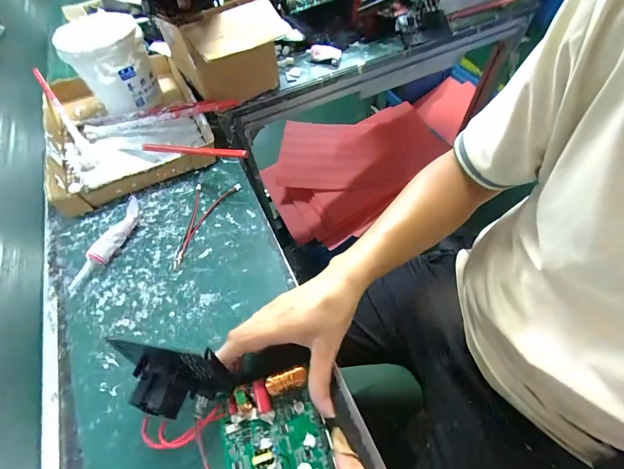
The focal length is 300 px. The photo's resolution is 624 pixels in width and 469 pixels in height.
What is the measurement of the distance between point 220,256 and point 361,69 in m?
0.449

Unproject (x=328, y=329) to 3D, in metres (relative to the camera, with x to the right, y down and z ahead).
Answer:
(0.016, 0.088, 0.282)

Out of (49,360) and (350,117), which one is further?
(350,117)

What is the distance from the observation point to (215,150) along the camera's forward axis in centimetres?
40.8

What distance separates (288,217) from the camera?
3.290 ft

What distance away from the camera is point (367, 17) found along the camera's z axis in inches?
23.98

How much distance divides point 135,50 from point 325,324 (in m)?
0.548

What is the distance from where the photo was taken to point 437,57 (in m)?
0.648

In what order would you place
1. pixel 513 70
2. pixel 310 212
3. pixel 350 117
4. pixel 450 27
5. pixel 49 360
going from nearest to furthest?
pixel 49 360 < pixel 450 27 < pixel 513 70 < pixel 310 212 < pixel 350 117

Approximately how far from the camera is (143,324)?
34.8cm

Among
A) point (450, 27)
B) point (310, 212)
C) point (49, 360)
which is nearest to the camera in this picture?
point (49, 360)

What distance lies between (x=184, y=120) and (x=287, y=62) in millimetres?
244

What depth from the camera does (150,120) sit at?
1.696 ft

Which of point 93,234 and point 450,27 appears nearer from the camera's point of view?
point 93,234

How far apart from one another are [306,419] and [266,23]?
58.0 cm

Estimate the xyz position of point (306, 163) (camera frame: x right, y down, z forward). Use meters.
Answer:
(-0.020, -0.244, 1.042)

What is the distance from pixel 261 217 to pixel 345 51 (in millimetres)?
405

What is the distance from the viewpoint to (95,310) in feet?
1.185

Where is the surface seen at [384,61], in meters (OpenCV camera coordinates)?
(0.142, -0.338, 0.596)

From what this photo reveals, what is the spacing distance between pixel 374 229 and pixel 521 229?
0.567 feet

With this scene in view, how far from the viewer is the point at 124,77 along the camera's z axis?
20.27 inches

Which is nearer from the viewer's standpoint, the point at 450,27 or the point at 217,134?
the point at 217,134

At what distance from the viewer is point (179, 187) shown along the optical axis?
459mm
